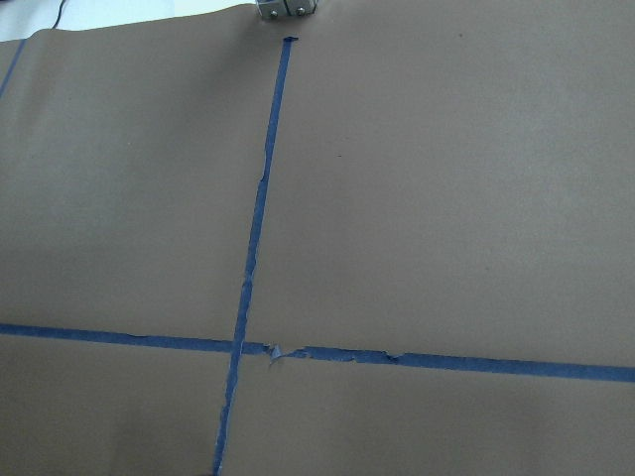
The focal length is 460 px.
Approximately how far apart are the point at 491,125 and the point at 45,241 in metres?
0.466

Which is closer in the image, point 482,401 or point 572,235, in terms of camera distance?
point 482,401

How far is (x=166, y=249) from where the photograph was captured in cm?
44.7

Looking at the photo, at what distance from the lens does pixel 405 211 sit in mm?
403

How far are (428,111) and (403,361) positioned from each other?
23.5 cm

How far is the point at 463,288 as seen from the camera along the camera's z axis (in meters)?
0.365

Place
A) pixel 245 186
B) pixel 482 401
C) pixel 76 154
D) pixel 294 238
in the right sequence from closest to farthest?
pixel 482 401 < pixel 294 238 < pixel 245 186 < pixel 76 154

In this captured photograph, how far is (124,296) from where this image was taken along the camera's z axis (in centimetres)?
43.7

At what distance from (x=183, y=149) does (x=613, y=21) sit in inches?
17.36

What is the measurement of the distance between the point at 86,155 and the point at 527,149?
464mm

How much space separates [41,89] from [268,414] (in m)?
0.512

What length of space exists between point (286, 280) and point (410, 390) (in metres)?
0.138

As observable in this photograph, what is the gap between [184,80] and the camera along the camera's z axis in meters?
0.533

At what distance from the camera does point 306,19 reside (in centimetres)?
52.2

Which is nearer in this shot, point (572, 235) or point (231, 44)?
point (572, 235)

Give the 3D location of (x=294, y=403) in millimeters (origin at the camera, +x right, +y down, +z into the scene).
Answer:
(-19, 131, 361)

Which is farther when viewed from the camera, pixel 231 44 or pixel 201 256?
pixel 231 44

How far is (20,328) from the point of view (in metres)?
0.451

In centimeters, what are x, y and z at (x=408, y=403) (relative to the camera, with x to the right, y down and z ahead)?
(6.7, 12.4, 34.2)

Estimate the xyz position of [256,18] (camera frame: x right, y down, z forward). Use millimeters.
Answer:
(-74, -258, 542)

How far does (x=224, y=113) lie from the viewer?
1.634ft

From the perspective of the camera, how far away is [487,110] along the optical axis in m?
0.423

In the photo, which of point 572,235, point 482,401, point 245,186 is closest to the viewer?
point 482,401
